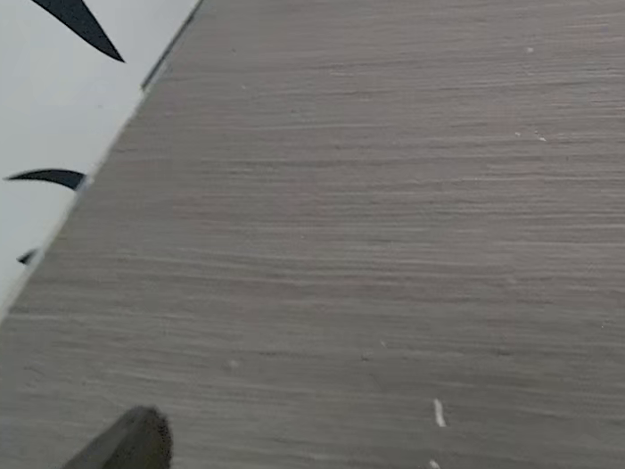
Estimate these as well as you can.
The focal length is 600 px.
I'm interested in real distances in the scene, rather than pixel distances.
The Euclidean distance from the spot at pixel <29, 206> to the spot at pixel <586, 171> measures 15.1 in.
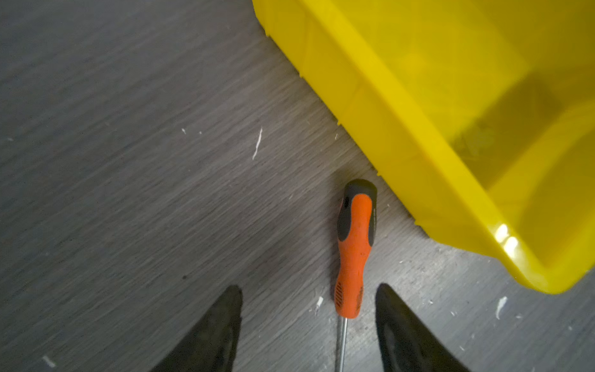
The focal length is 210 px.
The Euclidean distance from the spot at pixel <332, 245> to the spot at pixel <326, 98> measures 4.0 in.
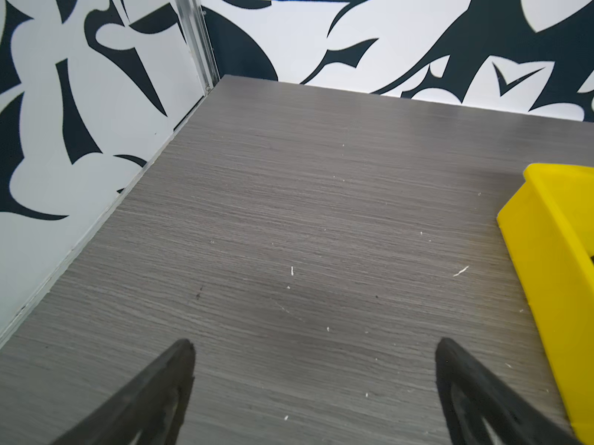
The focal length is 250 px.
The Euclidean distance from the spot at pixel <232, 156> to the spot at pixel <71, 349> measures 11.0 in.
